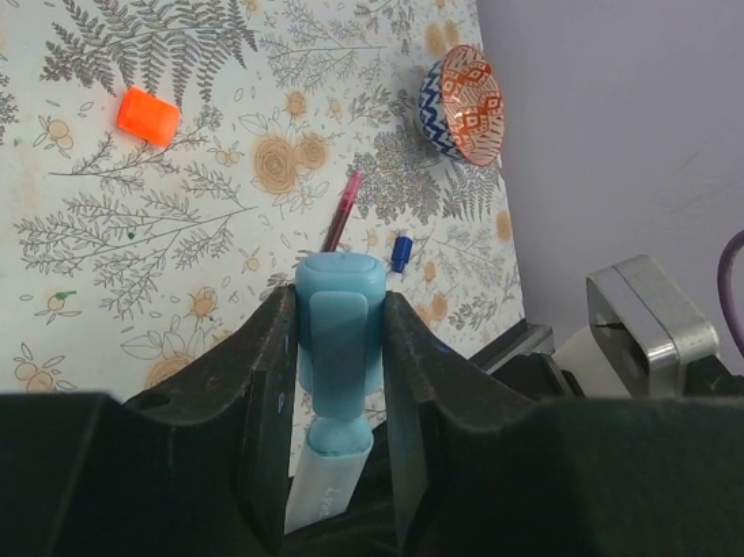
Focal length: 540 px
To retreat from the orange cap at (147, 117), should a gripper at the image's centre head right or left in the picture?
right
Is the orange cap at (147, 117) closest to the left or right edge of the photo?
left
